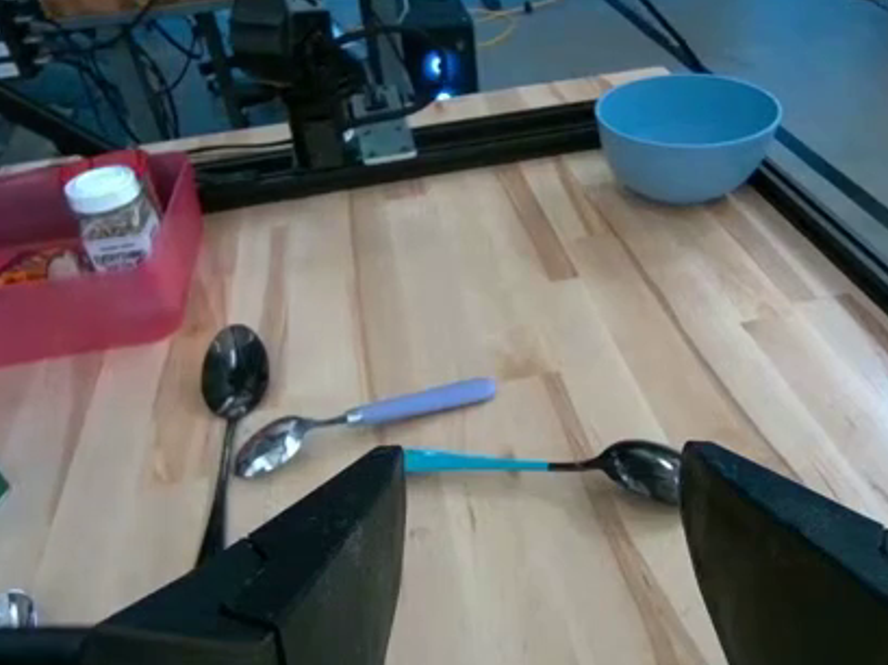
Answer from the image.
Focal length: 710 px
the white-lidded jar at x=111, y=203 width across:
4.9 cm
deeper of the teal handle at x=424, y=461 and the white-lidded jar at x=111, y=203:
the white-lidded jar
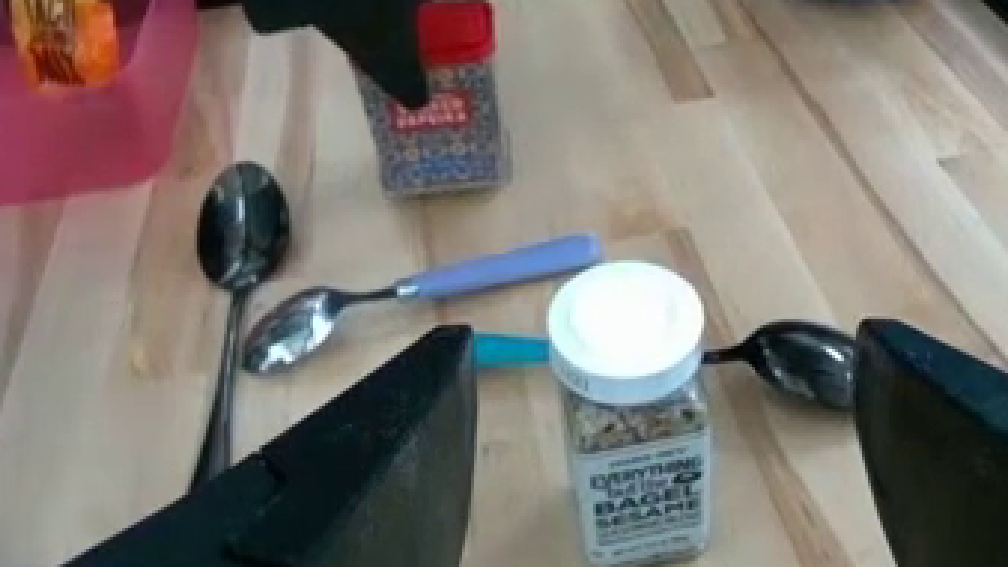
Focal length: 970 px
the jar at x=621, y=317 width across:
4.1 cm
